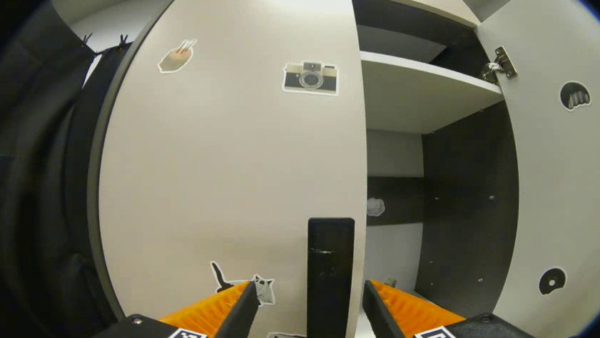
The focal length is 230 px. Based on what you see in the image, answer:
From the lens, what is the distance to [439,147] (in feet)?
1.381

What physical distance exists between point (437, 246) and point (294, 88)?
447 millimetres

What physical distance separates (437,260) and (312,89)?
1.481 feet

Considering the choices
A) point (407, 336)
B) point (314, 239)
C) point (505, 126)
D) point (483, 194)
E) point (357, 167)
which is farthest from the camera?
point (483, 194)

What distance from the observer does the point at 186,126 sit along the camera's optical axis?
0.180 m

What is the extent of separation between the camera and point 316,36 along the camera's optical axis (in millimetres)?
206

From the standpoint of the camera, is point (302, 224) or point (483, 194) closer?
point (302, 224)

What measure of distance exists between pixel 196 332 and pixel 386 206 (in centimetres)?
48.1

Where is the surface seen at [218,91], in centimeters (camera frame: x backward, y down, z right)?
(-18.8, -8.0, -7.4)

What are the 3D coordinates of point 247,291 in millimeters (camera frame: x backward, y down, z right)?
(-127, 90, -36)

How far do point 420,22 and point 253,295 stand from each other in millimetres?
483

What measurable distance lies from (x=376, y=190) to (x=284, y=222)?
14.25 inches

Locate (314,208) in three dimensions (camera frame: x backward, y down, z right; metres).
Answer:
(-0.179, 0.035, 0.011)

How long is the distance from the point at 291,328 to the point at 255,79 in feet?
0.857

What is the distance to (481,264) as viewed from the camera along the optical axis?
0.819 ft

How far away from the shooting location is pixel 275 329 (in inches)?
6.33

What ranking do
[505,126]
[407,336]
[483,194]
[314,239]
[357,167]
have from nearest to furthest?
[407,336] → [314,239] → [357,167] → [505,126] → [483,194]

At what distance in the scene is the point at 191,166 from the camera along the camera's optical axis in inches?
6.91

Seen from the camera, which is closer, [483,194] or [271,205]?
[271,205]

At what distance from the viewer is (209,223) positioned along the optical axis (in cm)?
17.0

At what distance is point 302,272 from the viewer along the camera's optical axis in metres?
0.170

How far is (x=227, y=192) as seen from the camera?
0.175 metres

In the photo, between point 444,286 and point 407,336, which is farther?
point 444,286
